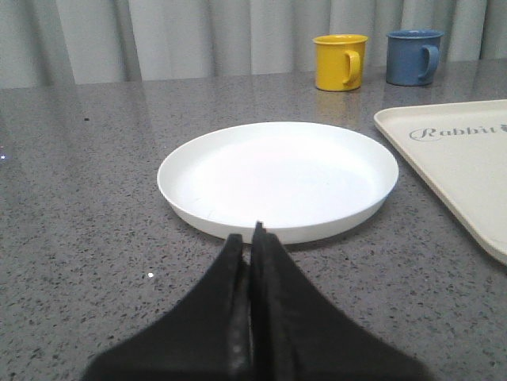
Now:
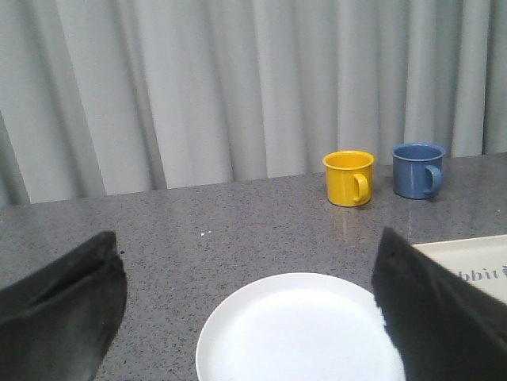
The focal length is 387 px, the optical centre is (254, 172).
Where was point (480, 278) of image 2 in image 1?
[476, 132]
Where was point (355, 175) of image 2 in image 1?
[346, 51]
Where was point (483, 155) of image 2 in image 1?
[480, 59]
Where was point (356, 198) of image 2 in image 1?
[346, 79]
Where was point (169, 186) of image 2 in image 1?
[144, 79]
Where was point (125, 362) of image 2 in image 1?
[78, 190]
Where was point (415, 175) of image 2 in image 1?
[410, 56]
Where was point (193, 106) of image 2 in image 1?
out of view
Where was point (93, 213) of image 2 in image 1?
[59, 95]
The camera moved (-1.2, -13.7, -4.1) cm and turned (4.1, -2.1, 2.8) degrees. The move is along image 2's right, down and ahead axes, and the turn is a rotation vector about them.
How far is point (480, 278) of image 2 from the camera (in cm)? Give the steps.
Same point in image 1: (476, 132)
Lens distortion: small
With the camera's turn undone = (476, 132) rotated by (-4.1, 2.1, -2.8) degrees = (492, 148)
Shift in y = 148 - 278 = -130 px
Pixels from centre = 148 - 172 = -24 px
Depth = (focal length × move down - pixels from centre × move ahead) / shift = (387 × (-13.7) - (-24) × (-4.1)) / (-130) = (-5301.9 - 98.4) / (-130) = -5400.3 / (-130) = 41.5 cm
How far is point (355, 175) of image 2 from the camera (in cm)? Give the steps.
Same point in image 1: (346, 51)
Lens distortion: small
With the camera's turn undone = (346, 51) rotated by (-4.1, 2.1, -2.8) degrees = (354, 75)
Shift in y = 75 - 175 = -100 px
Pixels from centre = 75 - 172 = -97 px
Depth = (focal length × move down - pixels from centre × move ahead) / shift = (387 × (-13.7) - (-97) × (-4.1)) / (-100) = (-5301.9 - 397.7) / (-100) = -5699.6 / (-100) = 57.0 cm
